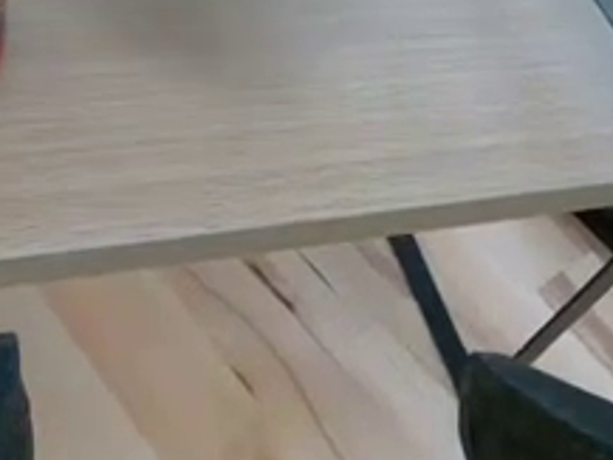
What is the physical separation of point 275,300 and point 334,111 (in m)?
0.152

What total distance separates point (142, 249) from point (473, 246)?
0.804 ft

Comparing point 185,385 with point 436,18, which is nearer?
point 436,18

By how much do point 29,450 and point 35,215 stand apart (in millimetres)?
92

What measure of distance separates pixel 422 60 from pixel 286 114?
0.046 meters

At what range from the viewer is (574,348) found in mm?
393

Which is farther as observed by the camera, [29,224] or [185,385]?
[185,385]

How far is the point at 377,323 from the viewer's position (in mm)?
374

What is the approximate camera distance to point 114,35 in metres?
0.221

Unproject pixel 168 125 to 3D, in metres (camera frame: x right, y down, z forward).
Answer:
(-0.032, -0.024, 0.209)

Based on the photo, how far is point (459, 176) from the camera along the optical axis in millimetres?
226

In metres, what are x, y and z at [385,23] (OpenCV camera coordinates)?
(0.020, -0.055, 0.251)

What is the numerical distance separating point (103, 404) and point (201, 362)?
0.135 ft

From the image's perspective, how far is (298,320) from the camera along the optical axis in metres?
0.364

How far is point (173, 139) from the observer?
0.680ft

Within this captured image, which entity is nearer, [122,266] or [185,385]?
[122,266]

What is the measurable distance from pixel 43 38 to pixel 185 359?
15.8 cm

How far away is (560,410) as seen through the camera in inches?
3.57

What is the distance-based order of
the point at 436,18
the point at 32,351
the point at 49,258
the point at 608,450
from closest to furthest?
the point at 608,450
the point at 49,258
the point at 436,18
the point at 32,351

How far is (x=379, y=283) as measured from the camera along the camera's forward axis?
386 millimetres

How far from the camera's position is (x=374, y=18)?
9.89 inches

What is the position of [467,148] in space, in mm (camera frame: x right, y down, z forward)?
(38, -20, 232)

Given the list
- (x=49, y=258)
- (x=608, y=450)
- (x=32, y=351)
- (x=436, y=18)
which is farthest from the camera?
(x=32, y=351)
